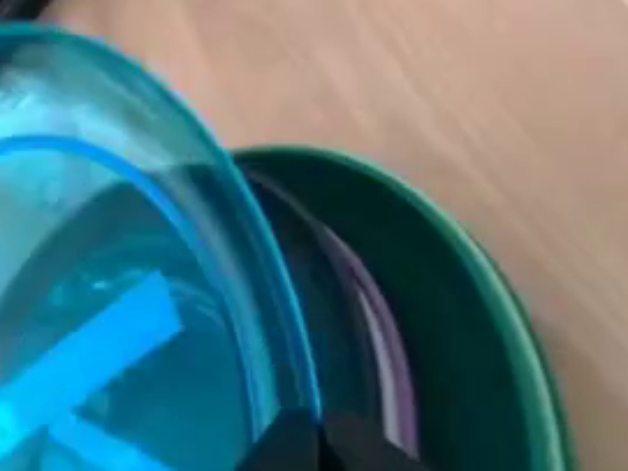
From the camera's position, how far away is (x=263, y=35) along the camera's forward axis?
0.368m

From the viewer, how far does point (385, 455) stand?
0.087 metres

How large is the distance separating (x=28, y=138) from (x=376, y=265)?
0.338ft

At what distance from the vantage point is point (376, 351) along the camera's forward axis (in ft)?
0.644

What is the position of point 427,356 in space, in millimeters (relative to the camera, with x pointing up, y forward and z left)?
(-33, 203, -30)

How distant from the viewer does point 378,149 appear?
0.981 feet

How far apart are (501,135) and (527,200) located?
0.028 meters

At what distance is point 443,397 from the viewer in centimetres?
19.5

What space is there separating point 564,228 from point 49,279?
159 millimetres

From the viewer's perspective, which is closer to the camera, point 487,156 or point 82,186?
point 82,186

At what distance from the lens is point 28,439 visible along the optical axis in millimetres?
151

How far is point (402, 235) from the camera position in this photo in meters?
0.217

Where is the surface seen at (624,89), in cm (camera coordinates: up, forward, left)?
(4.4, 24.9, -9.5)

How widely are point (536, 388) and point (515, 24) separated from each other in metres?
0.152

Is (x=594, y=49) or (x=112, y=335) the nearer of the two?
(x=112, y=335)

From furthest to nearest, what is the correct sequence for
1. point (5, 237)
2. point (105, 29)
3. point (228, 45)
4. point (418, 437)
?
point (105, 29)
point (228, 45)
point (418, 437)
point (5, 237)

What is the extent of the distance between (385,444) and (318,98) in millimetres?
252

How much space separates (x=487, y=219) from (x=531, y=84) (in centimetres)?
4.9

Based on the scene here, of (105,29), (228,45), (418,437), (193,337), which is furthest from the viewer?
(105,29)

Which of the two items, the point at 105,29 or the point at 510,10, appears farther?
the point at 105,29

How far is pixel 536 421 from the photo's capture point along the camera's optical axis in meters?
0.176

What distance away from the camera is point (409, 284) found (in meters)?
0.212

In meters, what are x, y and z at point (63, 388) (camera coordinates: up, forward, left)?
(-0.032, 0.151, 0.053)
